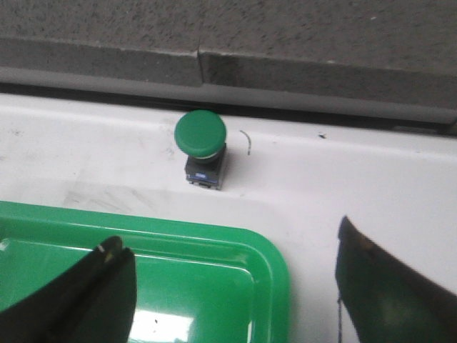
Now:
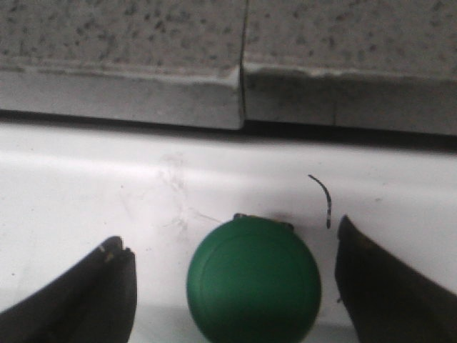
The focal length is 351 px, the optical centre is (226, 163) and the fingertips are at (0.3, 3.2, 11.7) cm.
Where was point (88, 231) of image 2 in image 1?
[119, 153]
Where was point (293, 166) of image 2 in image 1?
[232, 126]
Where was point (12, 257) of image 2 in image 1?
[74, 165]
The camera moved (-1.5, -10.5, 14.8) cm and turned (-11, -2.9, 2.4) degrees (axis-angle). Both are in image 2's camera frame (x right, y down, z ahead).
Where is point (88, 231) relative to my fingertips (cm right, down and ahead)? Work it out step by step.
In image 1: (119, 153)
Lens distortion: small
Corrected for the turn = (119, 153) rotated by (11, 2.9, -2.4) degrees = (134, 89)
Parallax in y = 89 - 231 = -142 px
Pixels from centre = 89 - 163 = -74 px
Depth = (focal length · move down - pixels from centre · move ahead) / parallax = (351 · (-10.5) - (-74) · 14.8) / (-142) = (-3685.5 - (-1095.2)) / (-142) = -2590.3 / (-142) = 18.2 cm
Right of the camera = (x - centre x) · depth / focal length = (88 - 226) · 18.2 / 351 = -7.2 cm
Down from the camera = (y - centre y) · depth / focal length = (231 - 163) · 18.2 / 351 = 3.5 cm
Offset = (right, down, depth) - fingertips = (-7.2, 3.5, 18.2) - (0.3, 3.2, 11.7) = (-7.5, 0.3, 6.5) cm
Between the fingers? no
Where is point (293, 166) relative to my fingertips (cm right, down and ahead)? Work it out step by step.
In image 1: (232, 126)
Lens distortion: small
Corrected for the turn = (232, 126) rotated by (11, 2.9, -2.4) degrees = (247, 55)
Parallax in y = 55 - 166 = -111 px
Pixels from centre = 55 - 163 = -108 px
Depth = (focal length · move down - pixels from centre · move ahead) / parallax = (351 · (-10.5) - (-108) · 14.8) / (-111) = (-3685.5 - (-1598.4)) / (-111) = -2087.1 / (-111) = 18.8 cm
Right of the camera = (x - centre x) · depth / focal length = (293 - 226) · 18.8 / 351 = 3.6 cm
Down from the camera = (y - centre y) · depth / focal length = (166 - 163) · 18.8 / 351 = 0.2 cm
Offset = (right, down, depth) - fingertips = (3.6, 0.2, 18.8) - (0.3, 3.2, 11.7) = (3.3, -3.0, 7.1) cm
Between the fingers? no
